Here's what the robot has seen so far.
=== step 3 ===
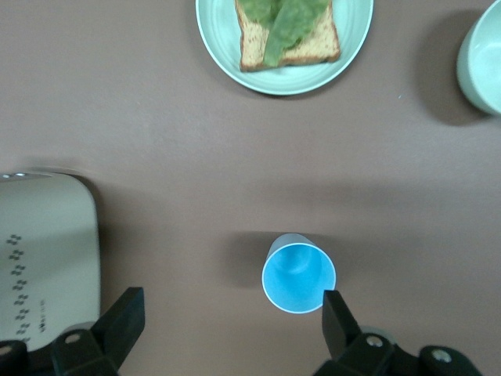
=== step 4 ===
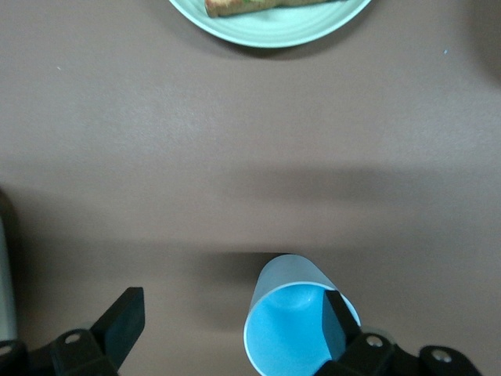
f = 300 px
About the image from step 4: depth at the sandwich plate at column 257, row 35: 240 mm
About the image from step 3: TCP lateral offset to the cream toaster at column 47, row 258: left 189 mm
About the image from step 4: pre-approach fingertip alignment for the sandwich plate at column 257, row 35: right 14 mm / up 179 mm
